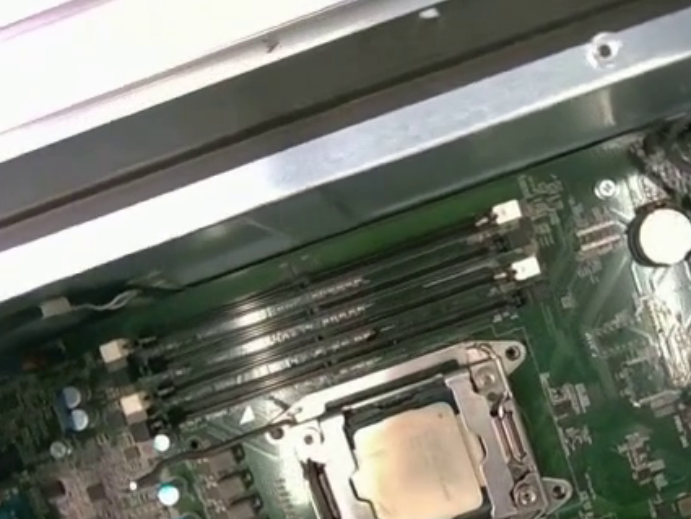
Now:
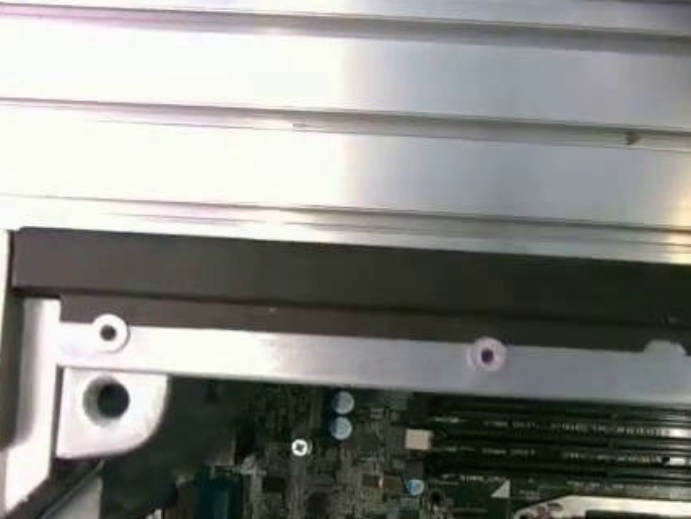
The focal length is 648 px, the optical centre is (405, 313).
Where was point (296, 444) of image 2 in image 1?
[54, 448]
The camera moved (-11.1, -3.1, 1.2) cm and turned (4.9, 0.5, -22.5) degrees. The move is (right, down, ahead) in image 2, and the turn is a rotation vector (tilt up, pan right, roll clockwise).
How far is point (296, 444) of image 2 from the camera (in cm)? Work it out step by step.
Match in image 1: (54, 448)
Lens distortion: small
Without the rotation = (54, 448) rotated by (-4.9, -0.5, 22.5) degrees = (6, 357)
Parallax in x = 6 - 296 = -290 px
Pixels from centre = 6 - 405 = -399 px
Depth = (focal length * move right - pixels from centre * move ahead) / parallax = (648 * (-11.1) - (-399) * 1.2) / (-290) = (-7192.8 - (-478.8)) / (-290) = -6714 / (-290) = 23.2 cm
